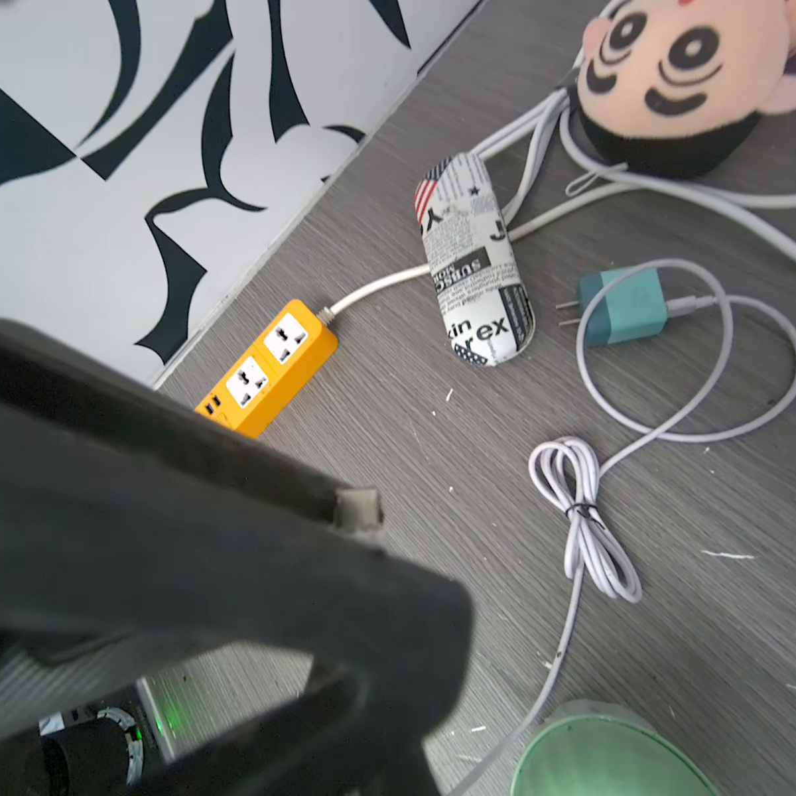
Q1. the plush doll at pixel (680, 81) less than 750 mm from the end effector fingertips
A1. Yep

Q2. Check whether the mint green grinder lies right of the TCP.
A2. Yep

Q3. In the wrist camera, up or down from the end effector centerline, how far is the mint green grinder?
A3. Down 111 mm

Q4. How far is the mint green grinder beyond where the jaws currently end, along the gripper axis?
A4. 40 mm

